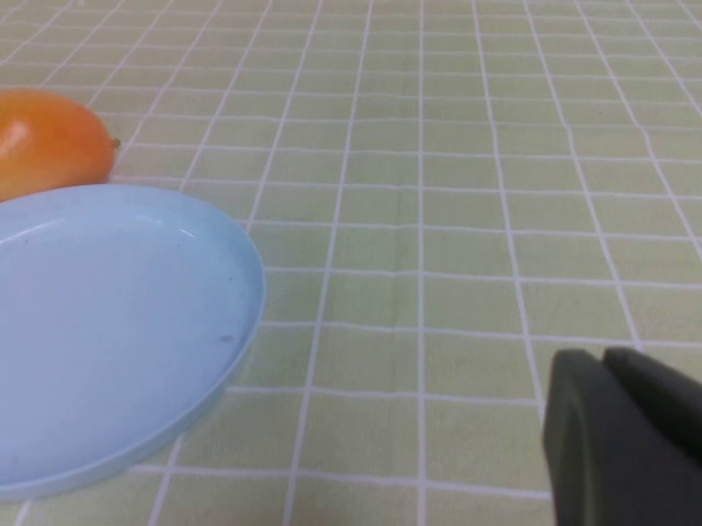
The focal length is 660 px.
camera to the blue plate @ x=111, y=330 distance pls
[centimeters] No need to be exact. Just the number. 32
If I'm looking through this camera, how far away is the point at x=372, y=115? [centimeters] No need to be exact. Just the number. 49
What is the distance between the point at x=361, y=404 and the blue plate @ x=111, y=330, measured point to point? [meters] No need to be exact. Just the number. 0.12
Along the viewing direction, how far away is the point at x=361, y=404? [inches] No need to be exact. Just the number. 11
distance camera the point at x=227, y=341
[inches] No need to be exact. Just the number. 12
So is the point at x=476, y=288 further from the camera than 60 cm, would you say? Nope
